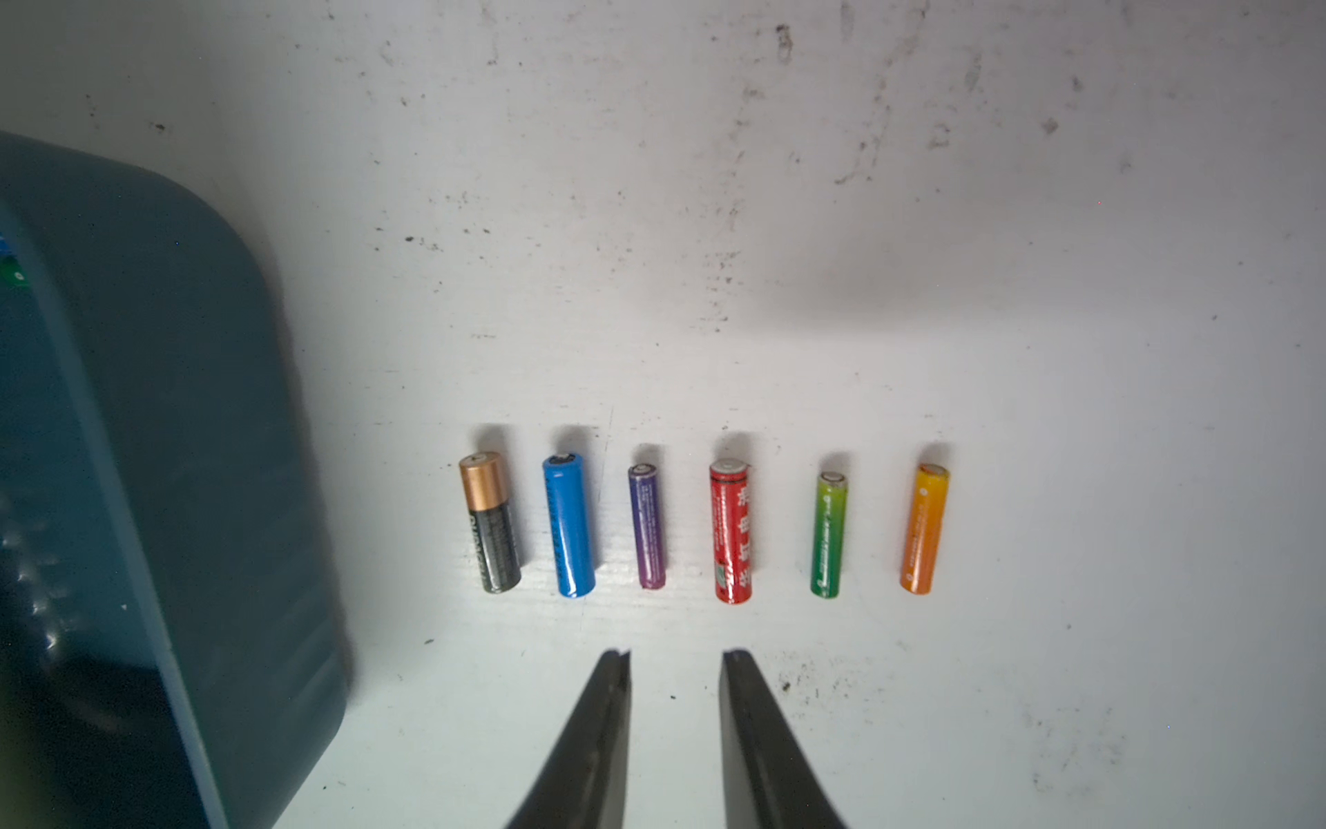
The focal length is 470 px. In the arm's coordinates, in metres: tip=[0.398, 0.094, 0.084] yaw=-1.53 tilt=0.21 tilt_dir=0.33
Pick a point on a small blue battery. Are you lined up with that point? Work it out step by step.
Small blue battery: pixel (563, 468)
Going straight down, the gripper lands at: (678, 501)
Gap right in the picture ≈ -0.039 m
Gap up in the picture ≈ 0.016 m
Picture right, in the arm's axes = (cos(yaw), sin(yaw)) = (cos(-1.53), sin(-1.53)) = (0.041, -0.999)
Picture up, in the arm's axes = (-sin(yaw), cos(yaw)) = (0.999, 0.041)
Move = gap right × picture right + gap up × picture up = -0.039 × (0.041, -0.999) + 0.016 × (0.999, 0.041) = (0.014, 0.040) m
New position = tip + move = (0.398, 0.094) + (0.014, 0.040) = (0.412, 0.134) m
Distance to move = √(0.014² + 0.040²) = 0.042 m
Lined up (within 0.02 m)? 0.042 ≥ 0.02, so no
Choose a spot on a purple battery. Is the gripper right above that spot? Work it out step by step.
Purple battery: pixel (642, 473)
Going straight down, the gripper lands at: (678, 501)
Gap right in the picture ≈ -0.012 m
Gap up in the picture ≈ 0.013 m
Picture right, in the arm's axes = (cos(yaw), sin(yaw)) = (cos(-1.53), sin(-1.53)) = (0.041, -0.999)
Picture up, in the arm's axes = (-sin(yaw), cos(yaw)) = (0.999, 0.041)
Move = gap right × picture right + gap up × picture up = -0.012 × (0.041, -0.999) + 0.013 × (0.999, 0.041) = (0.012, 0.013) m
New position = tip + move = (0.398, 0.094) + (0.012, 0.013) = (0.410, 0.107) m
Distance to move = √(0.012² + 0.013²) = 0.018 m
Lined up (within 0.02 m)? 0.018 < 0.02, so yes
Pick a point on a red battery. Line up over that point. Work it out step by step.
Red battery: pixel (729, 473)
Going straight down, the gripper lands at: (678, 501)
Gap right in the picture ≈ 0.017 m
Gap up in the picture ≈ 0.015 m
Picture right, in the arm's axes = (cos(yaw), sin(yaw)) = (cos(-1.53), sin(-1.53)) = (0.041, -0.999)
Picture up, in the arm's axes = (-sin(yaw), cos(yaw)) = (0.999, 0.041)
Move = gap right × picture right + gap up × picture up = 0.017 × (0.041, -0.999) + 0.015 × (0.999, 0.041) = (0.016, -0.016) m
New position = tip + move = (0.398, 0.094) + (0.016, -0.016) = (0.414, 0.078) m
Distance to move = √(0.016² + (-0.016)²) = 0.023 m
Already lined up (within 0.02 m)? 0.023 ≥ 0.02, so no
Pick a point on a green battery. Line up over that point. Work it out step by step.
Green battery: pixel (831, 493)
Going straight down, the gripper lands at: (678, 501)
Gap right in the picture ≈ 0.051 m
Gap up in the picture ≈ 0.009 m
Picture right, in the arm's axes = (cos(yaw), sin(yaw)) = (cos(-1.53), sin(-1.53)) = (0.041, -0.999)
Picture up, in the arm's axes = (-sin(yaw), cos(yaw)) = (0.999, 0.041)
Move = gap right × picture right + gap up × picture up = 0.051 × (0.041, -0.999) + 0.009 × (0.999, 0.041) = (0.011, -0.051) m
New position = tip + move = (0.398, 0.094) + (0.011, -0.051) = (0.409, 0.043) m
Distance to move = √(0.011² + (-0.051)²) = 0.052 m
Already lined up (within 0.02 m)? 0.052 ≥ 0.02, so no
